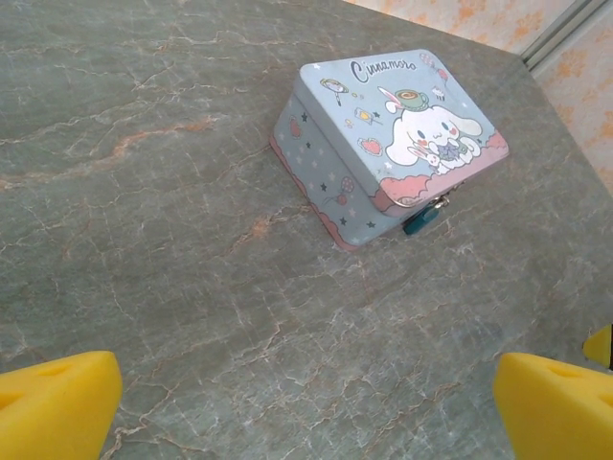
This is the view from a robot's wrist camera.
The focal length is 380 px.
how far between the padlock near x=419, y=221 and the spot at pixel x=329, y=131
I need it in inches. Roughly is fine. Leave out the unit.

5

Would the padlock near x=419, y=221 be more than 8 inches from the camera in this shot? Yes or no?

yes

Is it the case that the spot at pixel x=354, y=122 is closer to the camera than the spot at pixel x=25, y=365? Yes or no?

no

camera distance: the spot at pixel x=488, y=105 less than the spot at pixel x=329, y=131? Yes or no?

no

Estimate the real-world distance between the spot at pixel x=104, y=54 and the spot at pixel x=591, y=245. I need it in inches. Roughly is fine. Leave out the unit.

22

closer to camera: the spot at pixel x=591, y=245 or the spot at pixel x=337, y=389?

spot at pixel x=337, y=389

